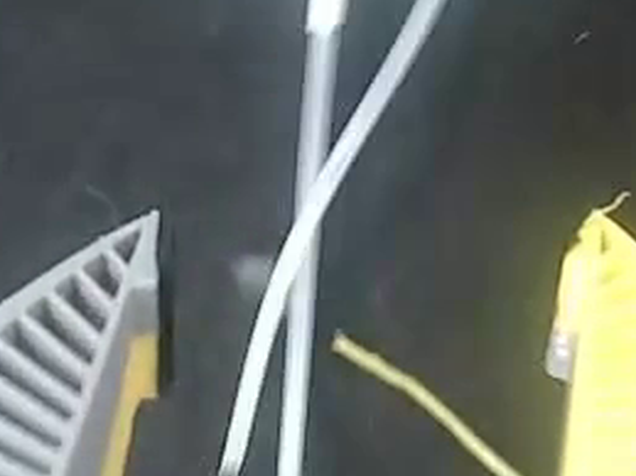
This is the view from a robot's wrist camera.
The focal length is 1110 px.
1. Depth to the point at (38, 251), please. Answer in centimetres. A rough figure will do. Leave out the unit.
20
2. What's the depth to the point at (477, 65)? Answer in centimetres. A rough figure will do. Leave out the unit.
19
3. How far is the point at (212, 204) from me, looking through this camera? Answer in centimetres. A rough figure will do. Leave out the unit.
20
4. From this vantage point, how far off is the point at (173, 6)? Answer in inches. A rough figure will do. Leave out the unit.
8
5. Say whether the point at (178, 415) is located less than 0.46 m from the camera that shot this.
yes
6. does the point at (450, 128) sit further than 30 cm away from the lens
no
